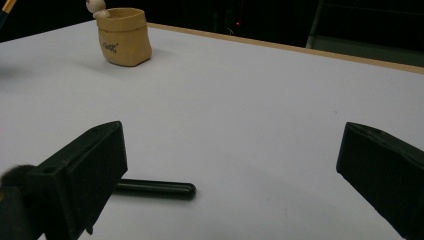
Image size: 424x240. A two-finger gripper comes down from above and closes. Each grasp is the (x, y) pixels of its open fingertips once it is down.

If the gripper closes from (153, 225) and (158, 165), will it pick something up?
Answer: Yes

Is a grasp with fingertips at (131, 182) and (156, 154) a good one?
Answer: No

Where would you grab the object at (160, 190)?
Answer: [[152, 211], [164, 175]]

